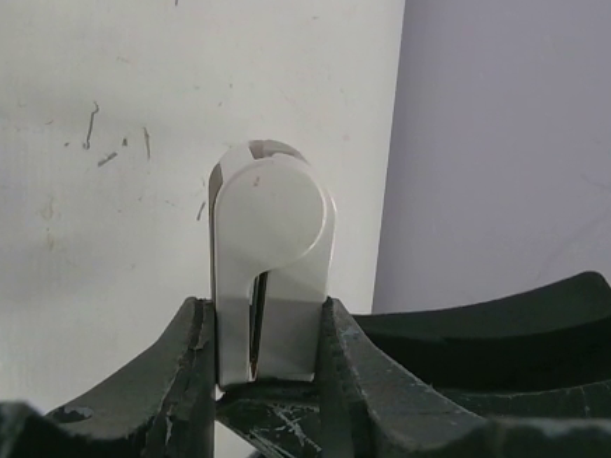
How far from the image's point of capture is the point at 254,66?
35.5cm

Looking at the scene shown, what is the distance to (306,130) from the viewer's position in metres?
0.45

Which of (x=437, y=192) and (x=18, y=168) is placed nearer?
(x=18, y=168)

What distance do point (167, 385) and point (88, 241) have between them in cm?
16.9

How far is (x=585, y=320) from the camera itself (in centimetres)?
16.9

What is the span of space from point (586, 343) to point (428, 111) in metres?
0.59

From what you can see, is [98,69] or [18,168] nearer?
[18,168]

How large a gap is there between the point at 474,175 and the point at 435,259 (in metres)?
0.12

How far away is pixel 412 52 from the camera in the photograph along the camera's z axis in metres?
0.72

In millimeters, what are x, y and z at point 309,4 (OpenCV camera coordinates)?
(2, -171, 424)

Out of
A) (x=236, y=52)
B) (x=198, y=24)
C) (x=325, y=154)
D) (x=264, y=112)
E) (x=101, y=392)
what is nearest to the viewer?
(x=101, y=392)

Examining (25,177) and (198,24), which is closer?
(25,177)

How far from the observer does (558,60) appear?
0.67 meters

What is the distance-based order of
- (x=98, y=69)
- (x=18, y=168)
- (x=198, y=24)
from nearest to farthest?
(x=18, y=168)
(x=98, y=69)
(x=198, y=24)

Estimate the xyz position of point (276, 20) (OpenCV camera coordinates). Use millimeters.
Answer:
(-20, -142, 377)

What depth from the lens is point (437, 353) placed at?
0.17 meters

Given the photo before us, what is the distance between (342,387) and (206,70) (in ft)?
0.84

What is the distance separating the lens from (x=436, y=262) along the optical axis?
0.73 m

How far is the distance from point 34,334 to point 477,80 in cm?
62.7

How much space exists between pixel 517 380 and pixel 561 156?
0.57 m

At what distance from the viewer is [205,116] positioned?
310mm

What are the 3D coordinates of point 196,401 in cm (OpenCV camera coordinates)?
(-1.7, 2.7, 8.4)

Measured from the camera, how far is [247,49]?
345 millimetres
